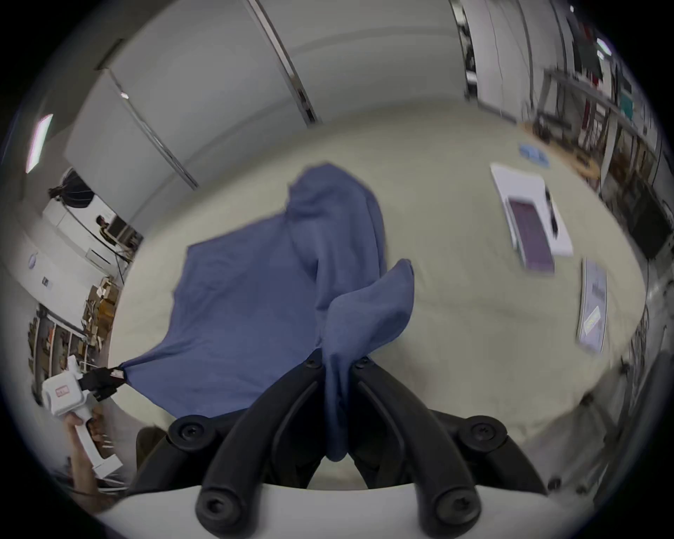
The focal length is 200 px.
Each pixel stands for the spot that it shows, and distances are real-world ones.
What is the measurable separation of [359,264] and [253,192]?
17.63 inches

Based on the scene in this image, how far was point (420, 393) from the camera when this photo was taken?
19.8cm

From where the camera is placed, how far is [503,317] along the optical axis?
20.2 cm

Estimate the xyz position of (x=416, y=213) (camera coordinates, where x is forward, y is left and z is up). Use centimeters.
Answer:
(32.4, -13.9, 9.8)

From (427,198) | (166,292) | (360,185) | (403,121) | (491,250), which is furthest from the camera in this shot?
(403,121)

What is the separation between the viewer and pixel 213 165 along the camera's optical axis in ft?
3.786

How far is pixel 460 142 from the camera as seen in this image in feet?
1.314

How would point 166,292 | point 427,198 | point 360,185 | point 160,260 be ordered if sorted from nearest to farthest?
1. point 427,198
2. point 360,185
3. point 166,292
4. point 160,260

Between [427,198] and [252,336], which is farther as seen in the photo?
[427,198]

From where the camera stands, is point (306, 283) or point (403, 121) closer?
point (306, 283)

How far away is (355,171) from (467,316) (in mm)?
387

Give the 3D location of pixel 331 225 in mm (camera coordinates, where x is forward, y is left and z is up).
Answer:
(345, 9, 78)

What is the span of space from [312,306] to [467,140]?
582mm

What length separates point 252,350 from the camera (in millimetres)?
261

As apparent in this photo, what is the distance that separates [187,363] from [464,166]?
0.739 metres

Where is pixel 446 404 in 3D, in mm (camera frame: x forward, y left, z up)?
(180, -132, -161)

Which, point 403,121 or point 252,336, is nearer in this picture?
point 252,336

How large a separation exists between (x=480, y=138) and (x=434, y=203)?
0.358 m

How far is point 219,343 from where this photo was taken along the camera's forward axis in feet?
0.948

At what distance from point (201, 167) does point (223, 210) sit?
1.024 metres

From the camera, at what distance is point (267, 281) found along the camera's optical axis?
318 millimetres

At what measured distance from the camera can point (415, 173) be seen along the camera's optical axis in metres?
0.377

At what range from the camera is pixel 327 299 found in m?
0.279
